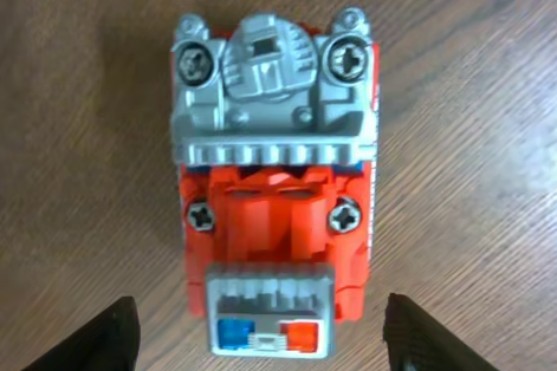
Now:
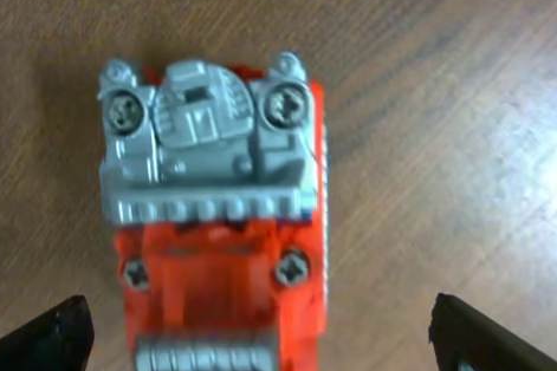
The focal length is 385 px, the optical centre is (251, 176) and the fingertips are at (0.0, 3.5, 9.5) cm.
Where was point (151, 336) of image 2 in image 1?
[220, 265]
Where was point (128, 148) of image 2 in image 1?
[197, 97]
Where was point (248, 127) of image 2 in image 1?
[311, 79]
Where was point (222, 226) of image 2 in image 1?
[282, 172]
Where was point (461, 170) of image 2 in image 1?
[509, 136]
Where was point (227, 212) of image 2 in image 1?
[289, 159]
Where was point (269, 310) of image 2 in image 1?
[324, 251]
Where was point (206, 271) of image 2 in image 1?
[267, 212]
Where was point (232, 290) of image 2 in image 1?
[291, 230]
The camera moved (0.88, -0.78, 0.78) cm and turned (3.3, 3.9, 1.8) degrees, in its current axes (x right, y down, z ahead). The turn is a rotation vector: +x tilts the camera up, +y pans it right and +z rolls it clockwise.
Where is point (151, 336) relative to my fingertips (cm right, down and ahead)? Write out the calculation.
In image 1: (220, 265)
Lens distortion: small
With the camera's turn undone = (220, 265) rotated by (-3.3, -3.9, -1.8) degrees = (196, 291)
Shift in x = 196 − 151 = 45 px
Pixels from centre = 196 − 251 = -55 px
Depth = (focal length × move right − pixels from centre × move ahead) ÷ shift = (385 × 0.88 − (-55) × 0.78) ÷ 45 = (338.8 − (-42.9)) ÷ 45 = 381.7 ÷ 45 = 8.5 cm
Right of the camera = (x − centre x) × depth ÷ focal length = (151 − 251) × 8.5 ÷ 385 = -2.2 cm
Down from the camera = (y − centre y) × depth ÷ focal length = (336 − 176) × 8.5 ÷ 385 = 3.5 cm
From the fingertips = (right, down, depth) − fingertips = (-2.2, 3.5, 8.5) − (0.0, 3.5, 9.5) = (-2.2, 0.0, -1.0) cm
Is that point where the fingertips would close? maybe
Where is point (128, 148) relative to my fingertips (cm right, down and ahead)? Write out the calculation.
In image 1: (197, 97)
Lens distortion: small
With the camera's turn undone = (197, 97) rotated by (-3.3, -3.9, -1.8) degrees = (169, 121)
Shift in x = 169 − 128 = 41 px
Pixels from centre = 169 − 251 = -82 px
Depth = (focal length × move right − pixels from centre × move ahead) ÷ shift = (385 × 0.88 − (-82) × 0.78) ÷ 41 = (338.8 − (-63.96)) ÷ 41 = 402.76 ÷ 41 = 9.8 cm
Right of the camera = (x − centre x) × depth ÷ focal length = (128 − 251) × 9.8 ÷ 385 = -3.1 cm
Down from the camera = (y − centre y) × depth ÷ focal length = (148 − 176) × 9.8 ÷ 385 = -0.7 cm
From the fingertips = (right, down, depth) − fingertips = (-3.1, -0.7, 9.8) − (0.0, 3.5, 9.5) = (-3.1, -4.2, 0.3) cm
Is that point where the fingertips would close? no
